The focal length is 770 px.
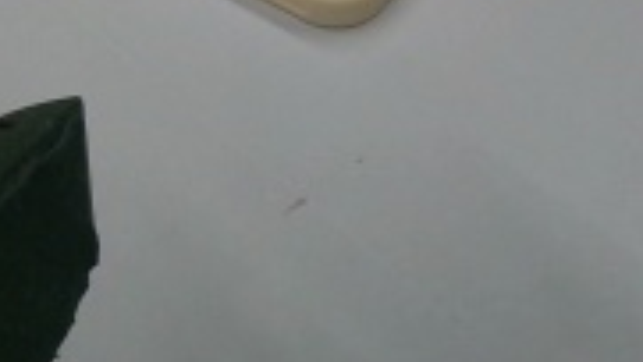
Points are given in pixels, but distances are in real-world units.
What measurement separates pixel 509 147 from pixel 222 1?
87mm

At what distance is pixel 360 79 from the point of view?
197 mm

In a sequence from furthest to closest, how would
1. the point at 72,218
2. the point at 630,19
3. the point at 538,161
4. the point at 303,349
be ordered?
the point at 630,19 > the point at 538,161 > the point at 303,349 > the point at 72,218

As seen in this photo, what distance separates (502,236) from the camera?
0.578 ft

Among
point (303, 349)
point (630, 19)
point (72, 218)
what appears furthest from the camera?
point (630, 19)

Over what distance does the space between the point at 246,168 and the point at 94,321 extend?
0.156 ft

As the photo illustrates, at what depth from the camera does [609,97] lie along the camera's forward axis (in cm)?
19.7

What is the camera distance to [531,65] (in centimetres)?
20.1

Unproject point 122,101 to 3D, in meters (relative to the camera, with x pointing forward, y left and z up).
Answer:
(0.192, 0.050, 0.020)

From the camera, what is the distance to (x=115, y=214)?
176 millimetres

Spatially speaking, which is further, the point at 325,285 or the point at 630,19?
the point at 630,19

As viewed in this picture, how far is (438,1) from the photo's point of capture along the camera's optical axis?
21.2 cm

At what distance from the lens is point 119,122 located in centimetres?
18.8

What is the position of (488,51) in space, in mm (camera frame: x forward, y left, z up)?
(203, -44, 35)

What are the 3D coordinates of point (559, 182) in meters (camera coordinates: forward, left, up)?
(0.184, -0.056, 0.000)

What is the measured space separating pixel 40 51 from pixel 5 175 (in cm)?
13.4

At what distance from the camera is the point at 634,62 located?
0.20m

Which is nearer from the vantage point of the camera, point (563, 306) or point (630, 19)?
point (563, 306)

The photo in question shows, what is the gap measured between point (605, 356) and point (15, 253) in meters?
0.13

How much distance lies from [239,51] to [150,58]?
2.3 cm

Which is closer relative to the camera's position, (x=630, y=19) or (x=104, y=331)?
(x=104, y=331)

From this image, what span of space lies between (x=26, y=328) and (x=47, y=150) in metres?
0.02

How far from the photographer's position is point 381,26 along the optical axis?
207 millimetres
